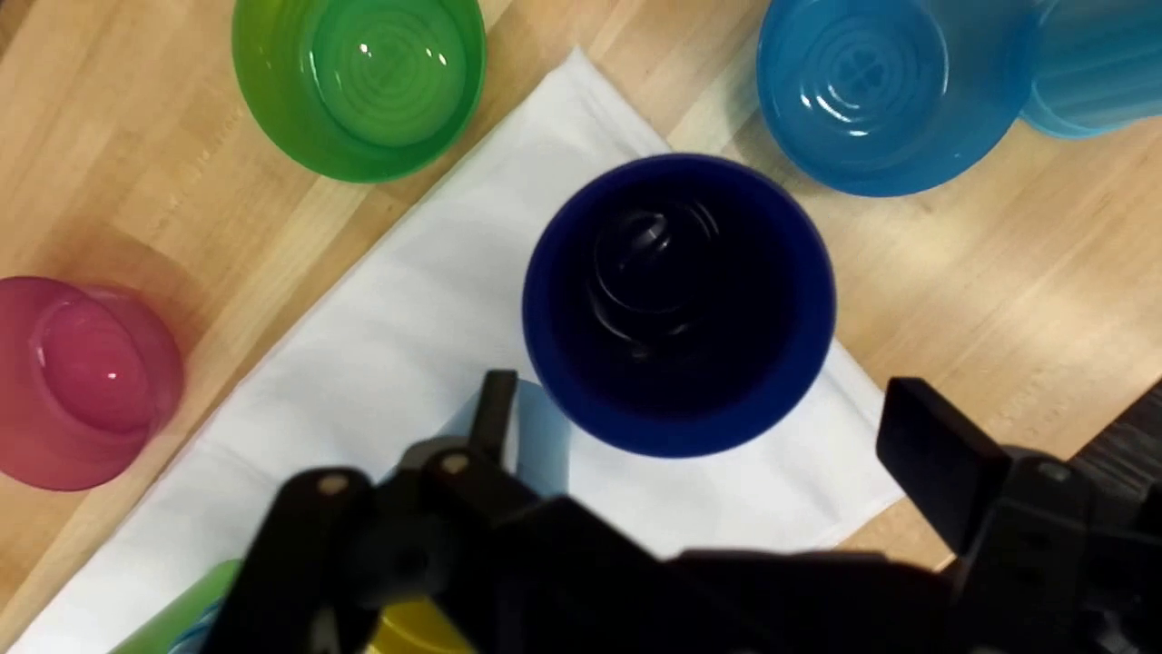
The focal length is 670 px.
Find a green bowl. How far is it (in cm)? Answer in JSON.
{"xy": [360, 69], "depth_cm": 35.3}
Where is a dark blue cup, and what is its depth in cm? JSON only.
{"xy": [675, 219], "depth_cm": 32.9}
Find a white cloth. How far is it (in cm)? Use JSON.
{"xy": [365, 380], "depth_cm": 38.7}
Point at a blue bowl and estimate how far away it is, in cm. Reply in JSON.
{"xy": [893, 75], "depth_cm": 33.5}
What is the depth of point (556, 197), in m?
0.358
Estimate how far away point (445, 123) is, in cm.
35.3
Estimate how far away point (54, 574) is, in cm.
43.3
